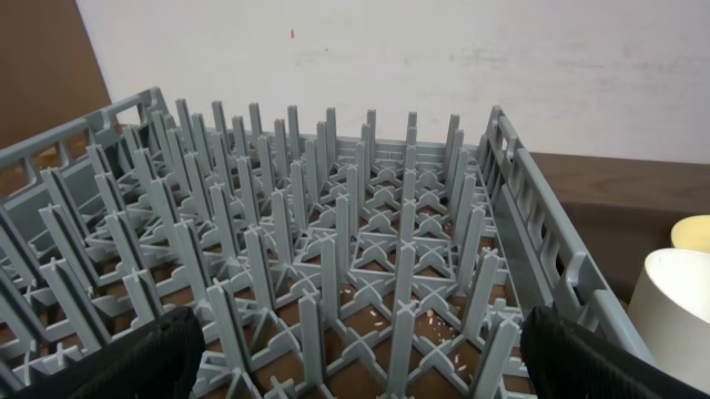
- Which one is deeper in the image, the cup at [677, 310] or the spot at [33, 87]? Format: JSON
- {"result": "spot at [33, 87]"}
- State how much farther from the camera the spot at [680, 151] is than the spot at [639, 265]. (Unit: meters) Format: JSON
- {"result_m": 0.205}
- How far do you reckon the spot at [680, 151] is from the cup at [677, 310] (meters)? Format: JSON
- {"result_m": 0.506}
